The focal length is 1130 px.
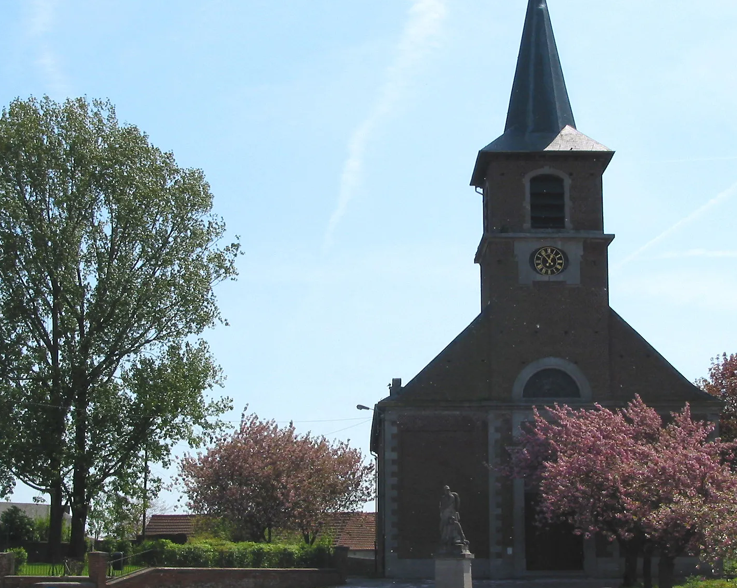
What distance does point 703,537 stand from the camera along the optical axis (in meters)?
24.8

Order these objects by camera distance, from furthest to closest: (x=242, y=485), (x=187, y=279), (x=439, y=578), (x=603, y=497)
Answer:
(x=242, y=485) > (x=187, y=279) > (x=603, y=497) > (x=439, y=578)

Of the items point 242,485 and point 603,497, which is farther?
point 242,485

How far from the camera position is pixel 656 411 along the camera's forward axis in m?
40.5

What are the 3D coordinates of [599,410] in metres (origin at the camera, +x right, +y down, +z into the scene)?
(7.66, 3.87, 37.34)

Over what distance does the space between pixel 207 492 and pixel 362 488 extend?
11.0m

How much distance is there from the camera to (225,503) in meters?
47.3

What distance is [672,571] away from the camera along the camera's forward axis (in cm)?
3151

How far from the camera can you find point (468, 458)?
40826 mm

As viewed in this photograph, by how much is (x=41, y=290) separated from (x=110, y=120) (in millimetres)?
6157

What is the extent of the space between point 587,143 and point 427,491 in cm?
1468

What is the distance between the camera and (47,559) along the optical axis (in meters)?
36.3

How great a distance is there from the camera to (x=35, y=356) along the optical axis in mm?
37079

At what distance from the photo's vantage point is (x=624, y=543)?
109 ft

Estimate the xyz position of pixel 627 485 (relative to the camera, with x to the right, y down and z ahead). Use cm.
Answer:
(734, 543, 3179)

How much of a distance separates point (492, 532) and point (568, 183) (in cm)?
1346

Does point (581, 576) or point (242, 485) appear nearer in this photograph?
point (581, 576)

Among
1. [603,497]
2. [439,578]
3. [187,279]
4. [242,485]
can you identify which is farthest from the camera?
[242,485]

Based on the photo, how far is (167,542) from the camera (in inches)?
1363

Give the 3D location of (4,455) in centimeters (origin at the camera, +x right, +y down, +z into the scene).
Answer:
(-1137, 504, 3578)

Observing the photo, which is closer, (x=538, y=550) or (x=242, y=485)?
(x=538, y=550)

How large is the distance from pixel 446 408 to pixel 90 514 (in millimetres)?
12893

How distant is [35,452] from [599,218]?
21879 mm
